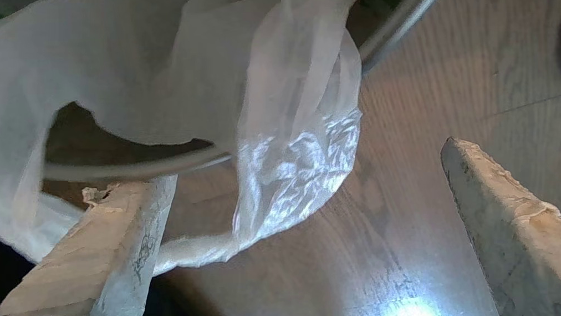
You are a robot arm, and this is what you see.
Q: Report the depth value at the wood floor at (414,201).
A. 77 mm B. 143 mm C. 493 mm D. 266 mm
A: C
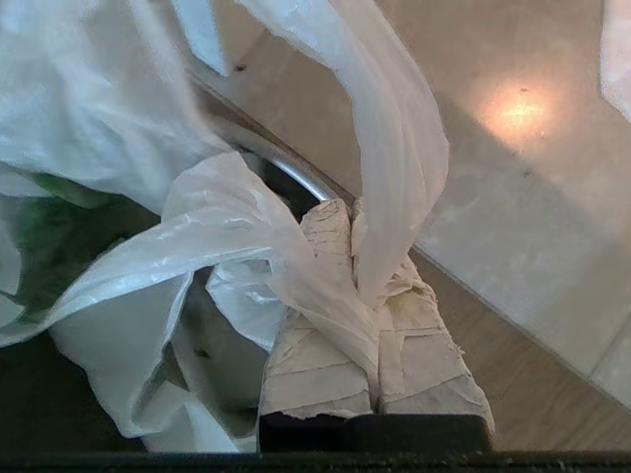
Q: Report the depth value at the spot at pixel (527,183).
A. 486 mm B. 790 mm
A: A
